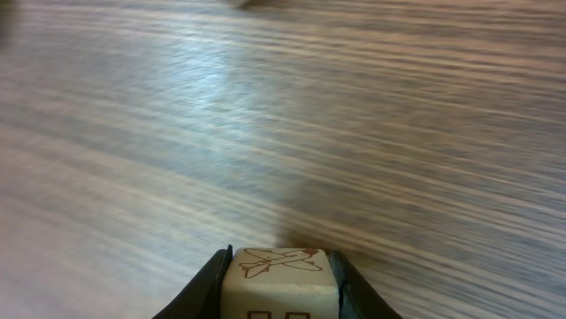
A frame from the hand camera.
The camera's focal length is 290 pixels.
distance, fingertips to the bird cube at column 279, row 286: 25 millimetres
